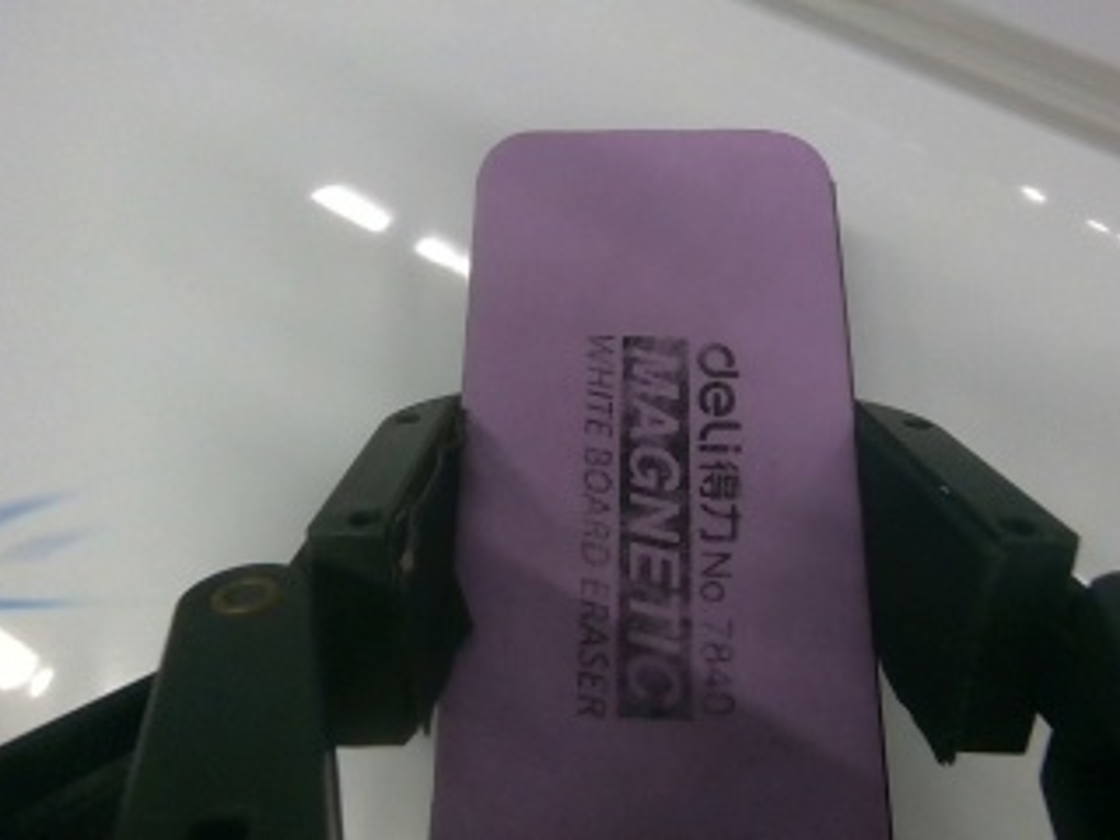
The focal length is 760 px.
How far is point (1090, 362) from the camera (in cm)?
13.0
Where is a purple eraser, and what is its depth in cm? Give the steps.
Pixel: (663, 712)
Edges: (463, 486), (855, 486)
Apparent size = 855 − 463 = 392 px
Real size ≈ 4.3 cm
Distance = focal length × real size / apparent size = 760 × 4.3 / 392 = 8.3 cm
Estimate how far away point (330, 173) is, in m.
0.140
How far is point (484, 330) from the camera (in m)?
0.089
